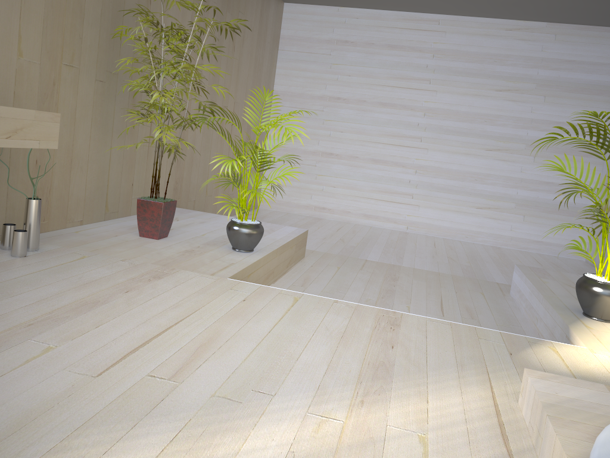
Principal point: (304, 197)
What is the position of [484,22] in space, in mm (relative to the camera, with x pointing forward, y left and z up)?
(7060, -2397, 2332)

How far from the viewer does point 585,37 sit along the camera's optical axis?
268 inches

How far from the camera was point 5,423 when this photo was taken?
132cm

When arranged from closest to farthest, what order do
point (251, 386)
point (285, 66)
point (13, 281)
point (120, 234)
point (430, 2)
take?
point (251, 386) → point (13, 281) → point (120, 234) → point (430, 2) → point (285, 66)

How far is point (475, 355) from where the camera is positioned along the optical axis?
2216mm

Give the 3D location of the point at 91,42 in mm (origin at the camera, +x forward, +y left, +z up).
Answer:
(3577, 1449, 1052)

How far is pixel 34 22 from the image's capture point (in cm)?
306

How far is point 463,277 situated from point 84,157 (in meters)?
3.45

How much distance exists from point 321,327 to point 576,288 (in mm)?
1729

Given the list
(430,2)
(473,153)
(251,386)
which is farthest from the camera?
(473,153)

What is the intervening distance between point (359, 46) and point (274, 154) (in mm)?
1962

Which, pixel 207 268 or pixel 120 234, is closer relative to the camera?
pixel 207 268

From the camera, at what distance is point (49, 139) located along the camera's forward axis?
256 centimetres

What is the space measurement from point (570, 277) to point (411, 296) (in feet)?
4.36

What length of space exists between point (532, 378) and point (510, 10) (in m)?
5.95

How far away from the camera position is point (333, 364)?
1938mm

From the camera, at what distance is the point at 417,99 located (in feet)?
24.0

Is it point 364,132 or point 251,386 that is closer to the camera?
point 251,386

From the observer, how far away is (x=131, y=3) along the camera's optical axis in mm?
3971

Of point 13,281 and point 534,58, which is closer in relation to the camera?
point 13,281

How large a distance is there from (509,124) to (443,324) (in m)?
5.21

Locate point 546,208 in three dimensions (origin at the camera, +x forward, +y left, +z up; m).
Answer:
(7.05, -3.23, -0.15)

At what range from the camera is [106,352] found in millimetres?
1785
